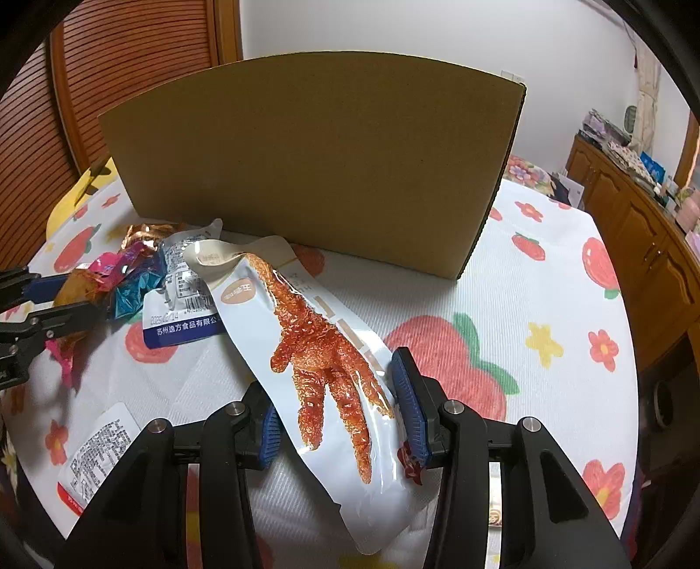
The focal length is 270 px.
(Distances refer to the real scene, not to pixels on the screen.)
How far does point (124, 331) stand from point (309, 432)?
5.62 inches

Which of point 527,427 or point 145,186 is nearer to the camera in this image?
point 527,427

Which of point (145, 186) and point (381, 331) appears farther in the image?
point (145, 186)

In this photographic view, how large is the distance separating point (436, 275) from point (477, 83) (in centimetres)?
11.4

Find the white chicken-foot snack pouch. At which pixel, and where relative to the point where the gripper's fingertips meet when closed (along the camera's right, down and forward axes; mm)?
[306, 345], offset (-16, -14, -22)

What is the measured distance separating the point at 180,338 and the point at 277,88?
0.14 metres

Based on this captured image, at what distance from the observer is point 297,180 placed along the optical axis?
0.452ft

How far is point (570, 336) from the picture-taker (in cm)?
13.0

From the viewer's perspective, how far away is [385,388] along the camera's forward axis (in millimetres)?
99

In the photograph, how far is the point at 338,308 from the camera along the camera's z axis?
5.28 inches

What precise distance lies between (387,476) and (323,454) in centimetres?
2.6

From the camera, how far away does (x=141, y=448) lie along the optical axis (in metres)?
0.05

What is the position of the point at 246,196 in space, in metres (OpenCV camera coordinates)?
(-0.061, -0.059, 0.157)

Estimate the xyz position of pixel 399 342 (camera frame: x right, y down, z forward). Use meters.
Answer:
(0.029, 0.027, 0.134)

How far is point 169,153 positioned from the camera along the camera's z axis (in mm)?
141

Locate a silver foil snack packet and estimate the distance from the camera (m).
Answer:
(184, 326), 0.132 m

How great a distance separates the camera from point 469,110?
0.08 metres

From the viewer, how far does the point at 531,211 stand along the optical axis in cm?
22.3

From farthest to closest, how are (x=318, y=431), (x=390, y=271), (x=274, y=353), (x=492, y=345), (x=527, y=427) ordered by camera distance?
(x=390, y=271) > (x=492, y=345) > (x=274, y=353) > (x=318, y=431) > (x=527, y=427)
